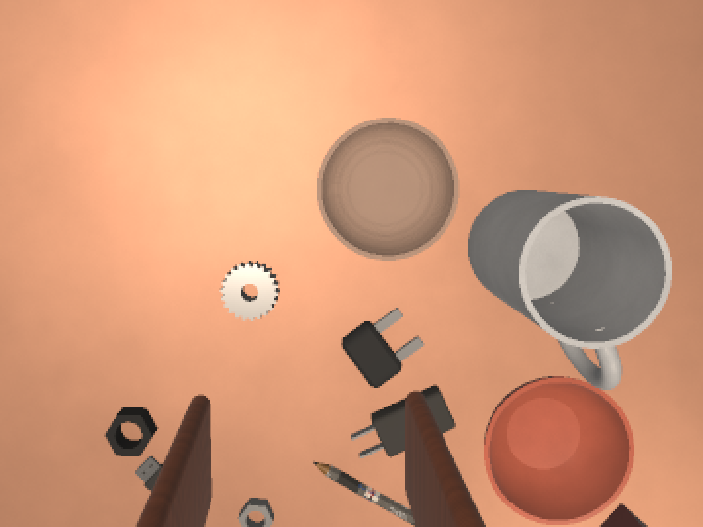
Tell me which way, left or right, the TCP should go for the bowl @ (559, 451).

I'd say right.

Tell me which way, left or right, the TCP should go for the pencil @ (367, 492).

I'd say right.

Tell me which way, left or right, the TCP should go for the bowl @ (388, 189).

I'd say right.

Tell me which way, left or right, the TCP should go for the charger @ (394, 424).

I'd say right.

Tell me which way, left or right, the TCP should go for the gear @ (241, 298).

I'd say left.

Tell me which way, left or right, the TCP should go for the nut @ (126, 443).

I'd say left.

